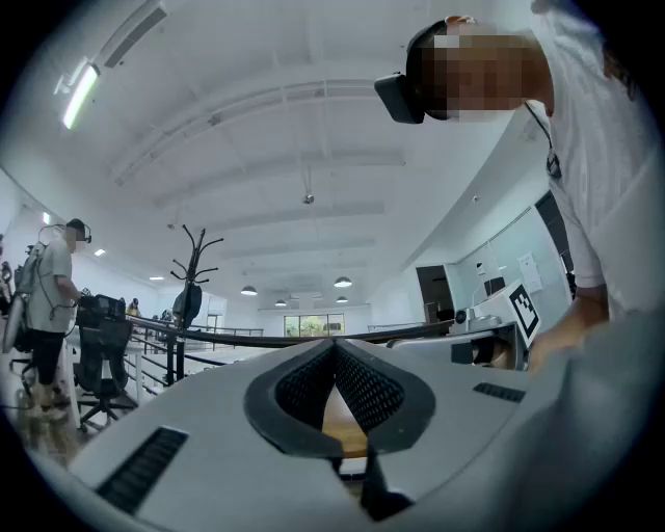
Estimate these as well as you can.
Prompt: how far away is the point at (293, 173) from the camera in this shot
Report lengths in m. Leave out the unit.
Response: 2.898

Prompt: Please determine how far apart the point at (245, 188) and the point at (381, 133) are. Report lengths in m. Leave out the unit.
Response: 3.155

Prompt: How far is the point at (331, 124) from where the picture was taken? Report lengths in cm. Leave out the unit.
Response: 216.7

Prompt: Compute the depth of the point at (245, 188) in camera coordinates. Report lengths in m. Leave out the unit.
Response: 3.216

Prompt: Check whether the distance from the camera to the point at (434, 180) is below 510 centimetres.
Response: yes

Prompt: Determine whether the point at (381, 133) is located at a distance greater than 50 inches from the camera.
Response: yes

